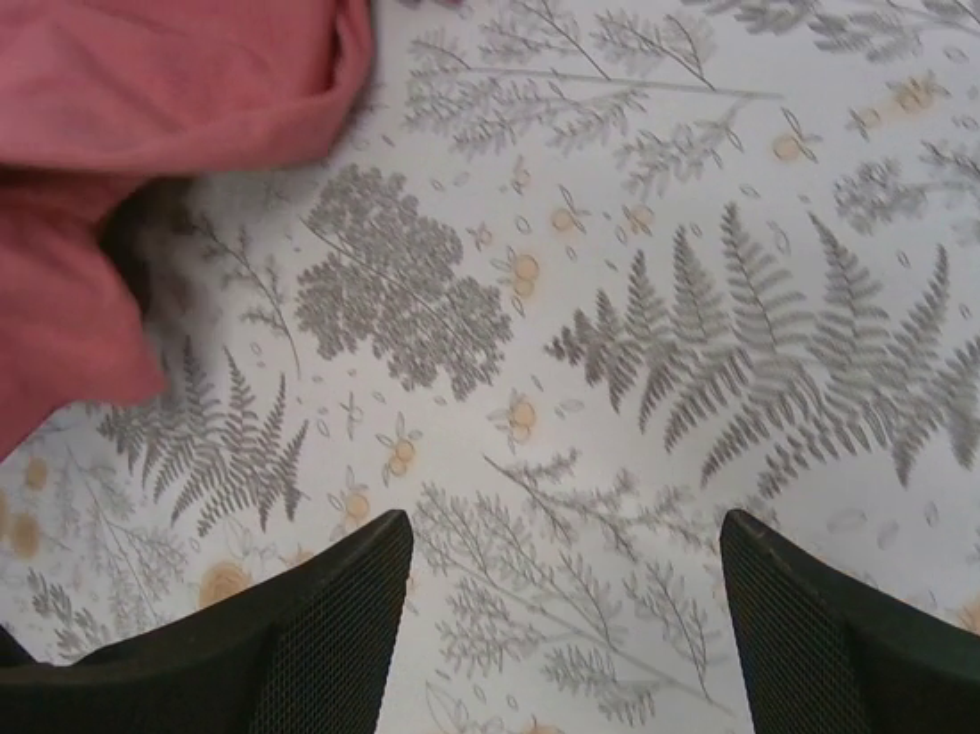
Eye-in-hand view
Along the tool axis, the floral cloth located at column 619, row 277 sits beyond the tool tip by 13.9 cm.
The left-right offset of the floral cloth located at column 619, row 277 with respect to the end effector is 1.9 cm right.
